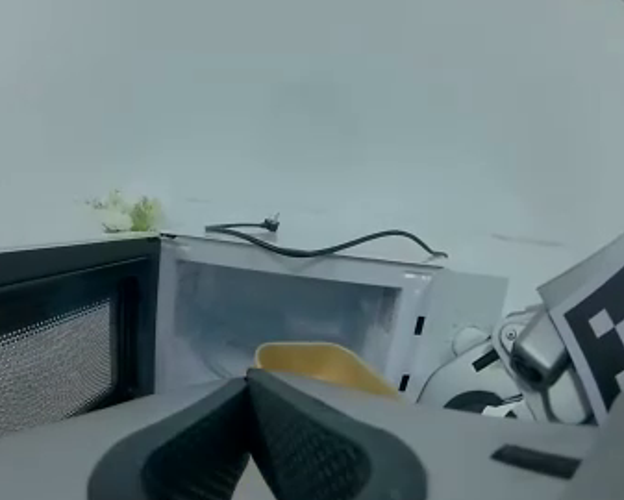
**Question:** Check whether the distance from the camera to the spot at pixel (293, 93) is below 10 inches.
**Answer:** No.

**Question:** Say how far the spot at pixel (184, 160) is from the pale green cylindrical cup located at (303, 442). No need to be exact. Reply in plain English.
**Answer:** I don't see a pale green cylindrical cup.

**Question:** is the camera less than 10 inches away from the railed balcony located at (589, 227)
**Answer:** I can't spot any railed balcony.

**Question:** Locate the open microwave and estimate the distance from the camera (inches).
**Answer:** (278, 315), 23 inches

